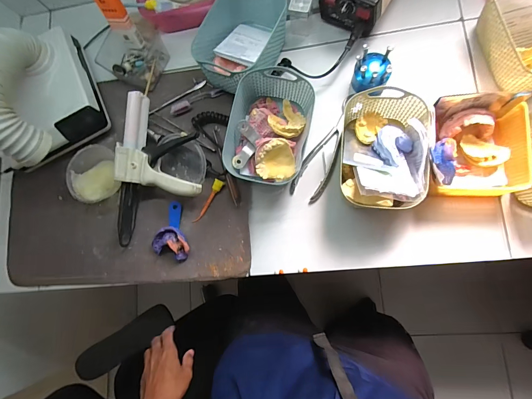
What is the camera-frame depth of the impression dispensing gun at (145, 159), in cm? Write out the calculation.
Edges: (127, 95), (134, 230)
True span across the view ≈ 23.3 cm
Span in the image = √((134 - 127)² + (230 - 95)²) = 135 px
Focal length ≈ 300 px
Distance from the camera = focal length × true span / span in the image = 300 × 23.3 / 135 = 51.8 cm
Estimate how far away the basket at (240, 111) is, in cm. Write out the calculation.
Edges: (281, 67), (256, 182)
True span across the view ≈ 19.2 cm
Span in the image = √((281 - 256)² + (182 - 67)²) = 118 px
Distance from the camera = focal length × true span / span in the image = 300 × 19.2 / 118 = 48.8 cm
